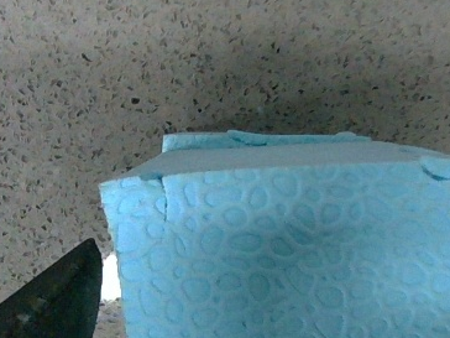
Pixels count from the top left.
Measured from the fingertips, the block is 2.7cm away.
